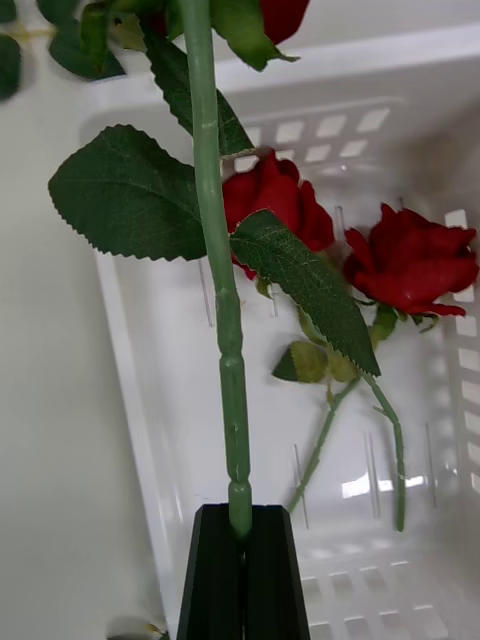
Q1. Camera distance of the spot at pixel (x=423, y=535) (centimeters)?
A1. 31.6

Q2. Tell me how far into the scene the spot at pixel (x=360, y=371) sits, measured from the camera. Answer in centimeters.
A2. 29.9

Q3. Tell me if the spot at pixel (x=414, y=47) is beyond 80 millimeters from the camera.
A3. yes

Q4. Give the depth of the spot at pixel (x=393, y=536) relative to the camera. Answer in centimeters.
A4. 31.9

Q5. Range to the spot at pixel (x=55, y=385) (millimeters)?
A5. 315

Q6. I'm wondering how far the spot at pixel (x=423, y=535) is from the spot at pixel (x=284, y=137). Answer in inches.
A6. 12.6

